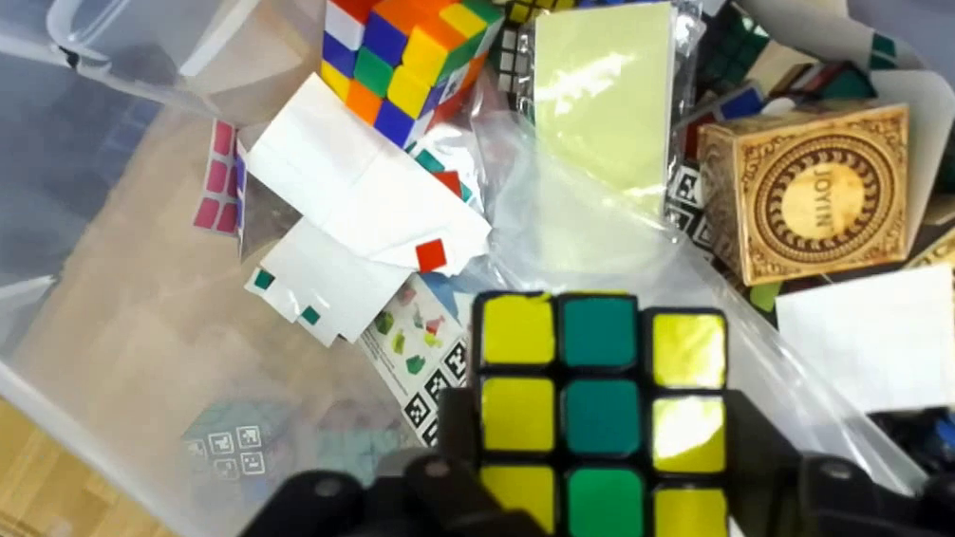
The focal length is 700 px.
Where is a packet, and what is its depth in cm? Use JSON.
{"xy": [607, 123], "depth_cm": 30.6}
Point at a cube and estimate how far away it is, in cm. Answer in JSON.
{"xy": [603, 422], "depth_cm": 14.2}
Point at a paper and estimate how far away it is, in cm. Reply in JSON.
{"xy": [867, 342], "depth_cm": 26.5}
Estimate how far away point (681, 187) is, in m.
0.313
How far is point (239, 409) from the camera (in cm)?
28.6
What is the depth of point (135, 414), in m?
0.231
